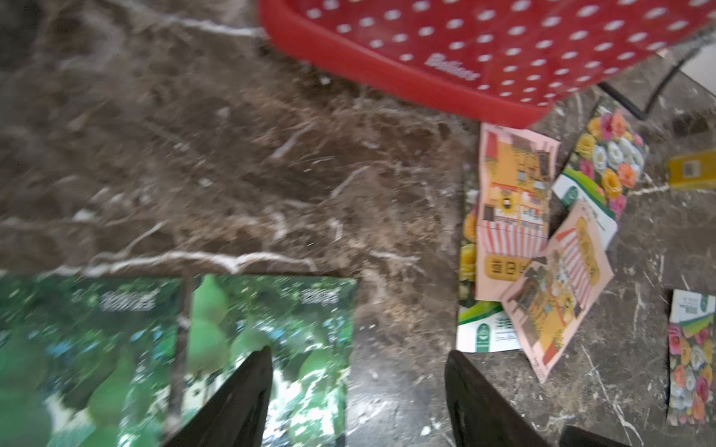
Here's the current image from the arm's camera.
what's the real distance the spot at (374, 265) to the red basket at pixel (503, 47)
17.2 centimetres

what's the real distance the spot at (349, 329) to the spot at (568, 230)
26.6 centimetres

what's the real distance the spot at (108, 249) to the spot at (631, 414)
57.9 centimetres

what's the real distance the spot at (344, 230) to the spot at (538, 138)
24.4 centimetres

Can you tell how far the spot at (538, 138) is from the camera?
28.0 centimetres

